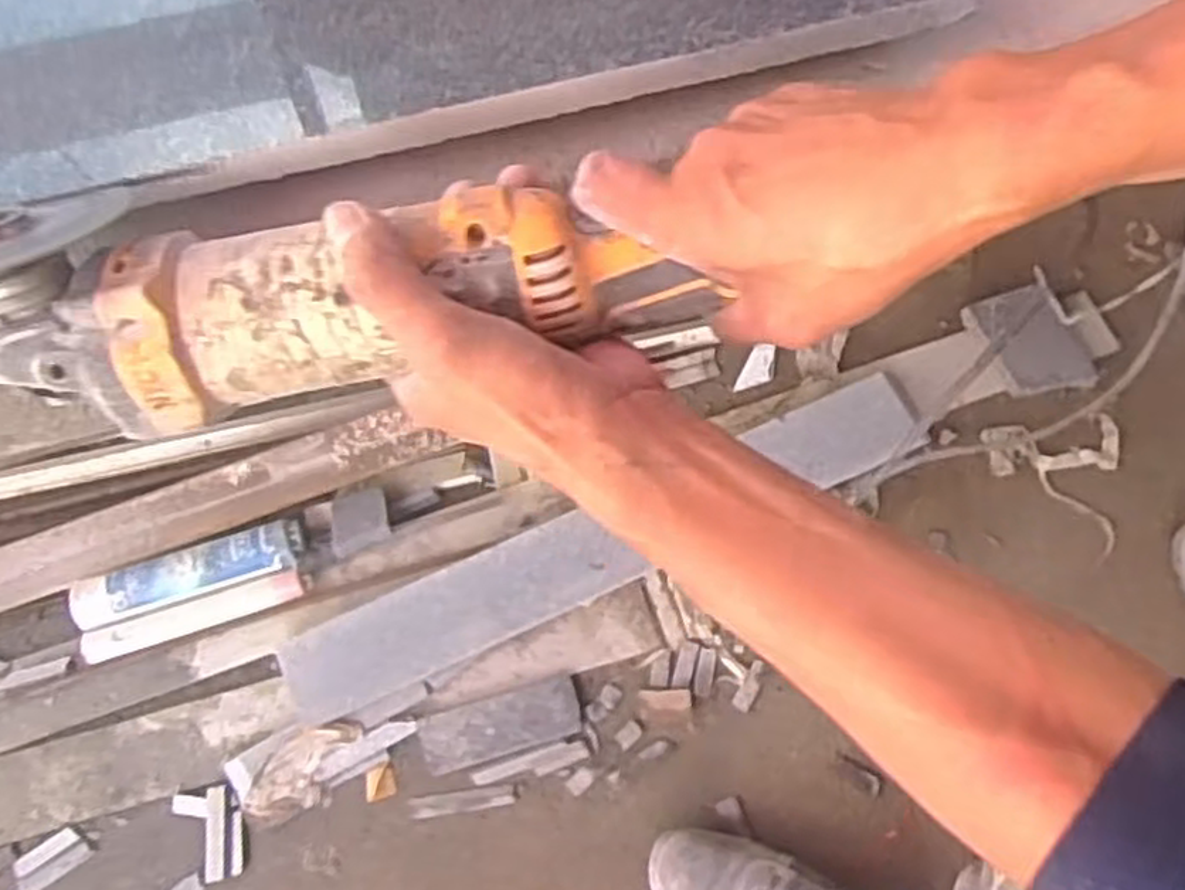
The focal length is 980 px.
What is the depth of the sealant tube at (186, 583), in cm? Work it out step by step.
Opposite edges: (69, 610), (303, 537)
Actual size ≈ 27.5 cm
Size in the image = √((303 - 69)² + (610 - 537)²) = 245 px
Depth = focal length · actual size / size in the image = 980 · 27.5 / 245 = 110.0 cm
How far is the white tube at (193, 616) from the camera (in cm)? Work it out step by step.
Opposite edges: (79, 651), (301, 582)
Actual size ≈ 26.2 cm
Size in the image = √((301 - 79)² + (651 - 582)²) = 232 px
Depth = focal length · actual size / size in the image = 980 · 26.2 / 232 = 110.7 cm
